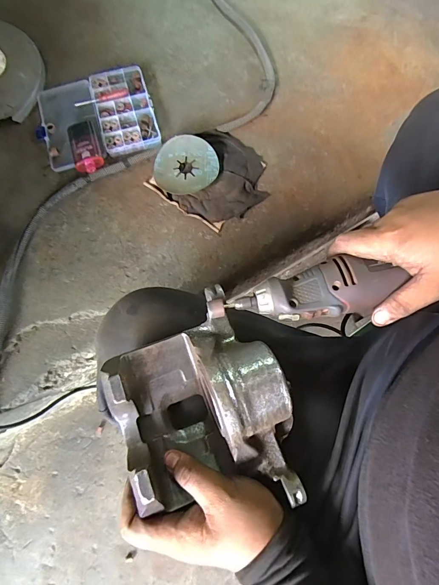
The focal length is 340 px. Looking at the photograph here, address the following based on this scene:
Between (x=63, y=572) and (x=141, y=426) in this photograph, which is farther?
(x=63, y=572)

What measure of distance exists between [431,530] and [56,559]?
0.73 meters

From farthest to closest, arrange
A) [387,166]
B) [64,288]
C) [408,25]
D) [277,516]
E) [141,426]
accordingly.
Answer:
[408,25] → [64,288] → [387,166] → [141,426] → [277,516]

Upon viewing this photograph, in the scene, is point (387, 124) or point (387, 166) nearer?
point (387, 166)

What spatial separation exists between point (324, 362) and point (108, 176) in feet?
1.56

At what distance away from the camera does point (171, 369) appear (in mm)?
288

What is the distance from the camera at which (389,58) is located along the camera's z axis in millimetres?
668

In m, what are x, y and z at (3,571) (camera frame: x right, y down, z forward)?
(-0.392, 0.506, 0.611)

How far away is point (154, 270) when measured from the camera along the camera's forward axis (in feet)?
1.77

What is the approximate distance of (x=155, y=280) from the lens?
1.748ft

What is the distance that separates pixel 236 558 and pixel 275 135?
2.023 ft

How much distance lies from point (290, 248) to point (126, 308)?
1.091ft

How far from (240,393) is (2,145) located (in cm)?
64.5

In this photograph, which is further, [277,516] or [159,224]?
[159,224]

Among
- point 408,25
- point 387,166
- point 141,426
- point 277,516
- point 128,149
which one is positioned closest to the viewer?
point 277,516

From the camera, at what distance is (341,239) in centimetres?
27.4

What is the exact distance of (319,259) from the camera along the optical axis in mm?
787

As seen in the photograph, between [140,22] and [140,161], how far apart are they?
1.103 feet

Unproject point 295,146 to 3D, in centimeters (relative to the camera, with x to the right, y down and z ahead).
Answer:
(13.8, -26.4, 61.1)

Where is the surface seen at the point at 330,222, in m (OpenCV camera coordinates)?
(0.189, -0.119, 0.576)

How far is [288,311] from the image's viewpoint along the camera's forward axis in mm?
264

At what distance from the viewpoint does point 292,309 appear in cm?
26.3

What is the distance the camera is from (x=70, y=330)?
52.2 cm
